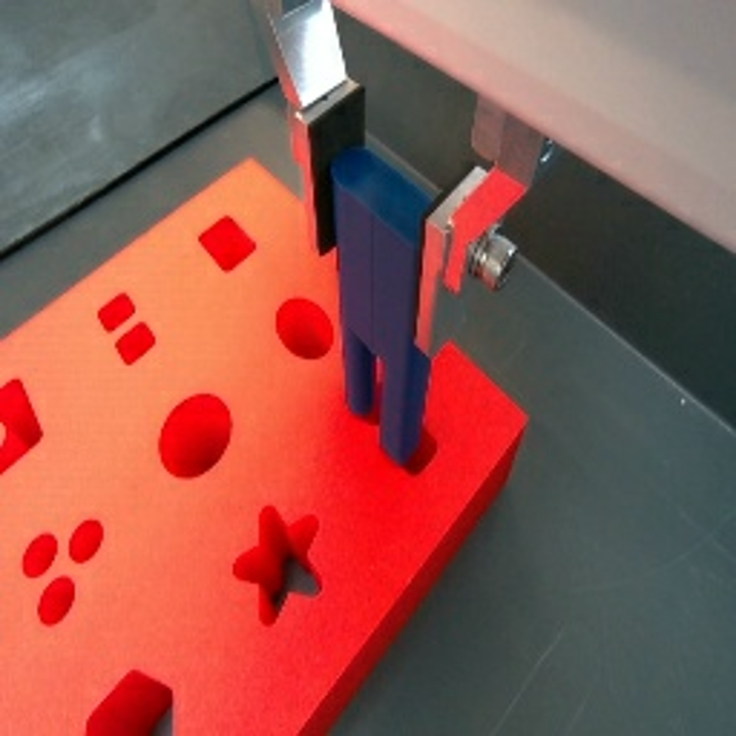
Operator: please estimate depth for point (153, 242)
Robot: Approx. 27.6 cm
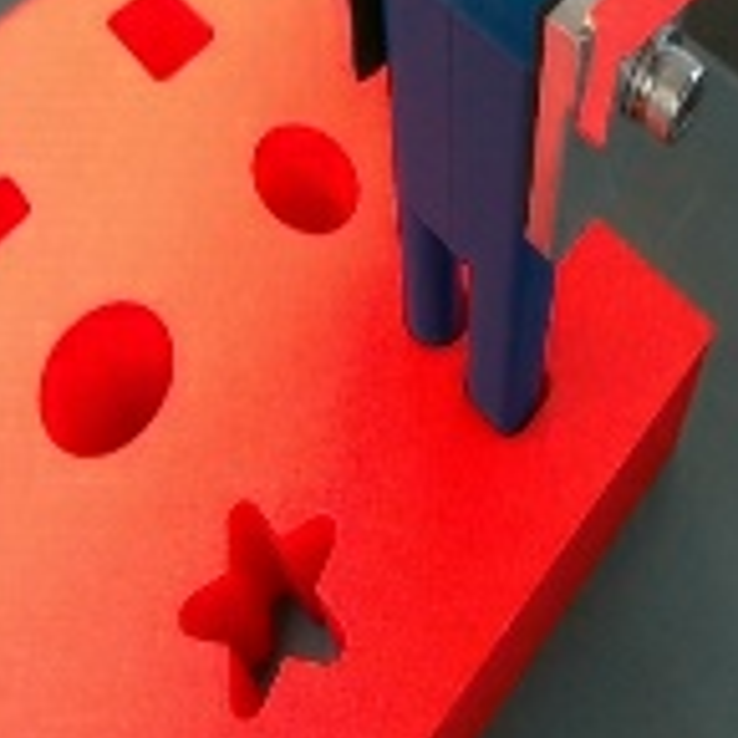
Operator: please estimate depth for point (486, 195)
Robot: Approx. 14.4 cm
